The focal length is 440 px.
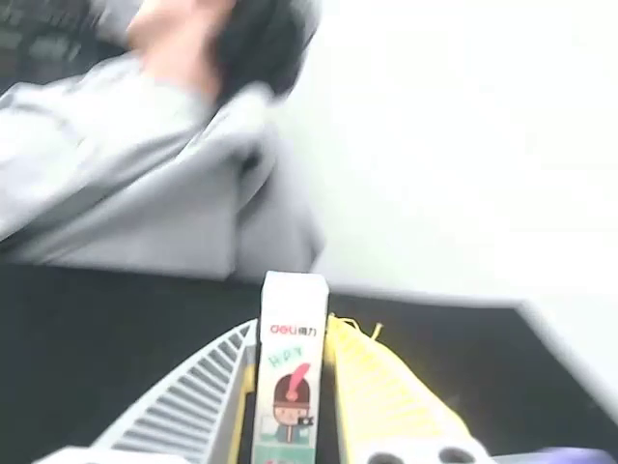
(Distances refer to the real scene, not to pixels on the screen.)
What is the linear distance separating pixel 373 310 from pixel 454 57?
1.954 feet

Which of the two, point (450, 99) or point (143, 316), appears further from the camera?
point (450, 99)

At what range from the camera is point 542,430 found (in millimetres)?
495

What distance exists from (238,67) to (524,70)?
50.4cm

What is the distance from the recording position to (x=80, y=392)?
0.324 metres

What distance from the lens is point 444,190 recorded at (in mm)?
862

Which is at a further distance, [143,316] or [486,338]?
[486,338]

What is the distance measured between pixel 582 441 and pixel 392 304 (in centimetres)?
26.1

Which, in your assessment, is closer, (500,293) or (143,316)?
(143,316)

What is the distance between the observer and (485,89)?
0.814 meters

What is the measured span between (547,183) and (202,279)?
0.563 metres

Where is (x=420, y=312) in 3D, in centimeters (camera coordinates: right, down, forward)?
(16.3, 11.4, 58.6)

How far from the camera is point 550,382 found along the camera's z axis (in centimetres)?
58.0

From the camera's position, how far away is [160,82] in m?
0.532

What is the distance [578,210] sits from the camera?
0.657m

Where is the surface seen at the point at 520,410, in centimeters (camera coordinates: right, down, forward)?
(25.8, 21.2, 50.9)

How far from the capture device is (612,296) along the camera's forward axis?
1.994ft

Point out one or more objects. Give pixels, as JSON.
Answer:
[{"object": "small eraser", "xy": [290, 387]}]
